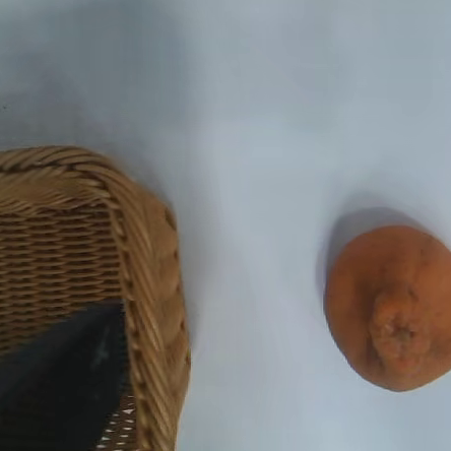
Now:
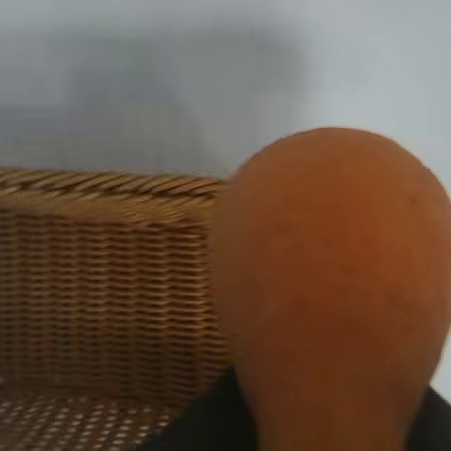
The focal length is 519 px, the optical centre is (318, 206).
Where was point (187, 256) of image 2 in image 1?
[84, 237]
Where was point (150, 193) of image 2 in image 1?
[3, 170]
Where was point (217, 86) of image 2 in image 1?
[89, 62]
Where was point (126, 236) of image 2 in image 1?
[22, 225]
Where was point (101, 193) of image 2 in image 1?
out of view
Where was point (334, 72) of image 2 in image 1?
[201, 31]
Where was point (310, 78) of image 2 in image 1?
[179, 41]
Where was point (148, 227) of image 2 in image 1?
[41, 213]
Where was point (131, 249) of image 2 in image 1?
[29, 238]
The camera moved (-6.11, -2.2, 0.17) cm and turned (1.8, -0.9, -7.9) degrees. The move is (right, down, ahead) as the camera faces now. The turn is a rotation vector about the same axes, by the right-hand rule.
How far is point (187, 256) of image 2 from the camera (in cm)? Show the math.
Match in image 1: (84, 237)
Lens distortion: small
Without the rotation = (84, 237) rotated by (-1.8, 0.9, 7.9) degrees = (90, 221)
Parallax in x = 90 − 187 = -97 px
Pixels from centre = 90 − 318 = -228 px
Depth = (focal length × move right − pixels from centre × move ahead) ÷ parallax = (519 × (-6.11) − (-228) × 0.17) ÷ (-97) = (-3171.09 − (-38.76)) ÷ (-97) = -3132.33 ÷ (-97) = 32.3 cm
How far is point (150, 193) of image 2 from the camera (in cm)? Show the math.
Match in image 1: (3, 170)
Lens distortion: too large to triangulate
Estimated depth ≈ 24.2 cm
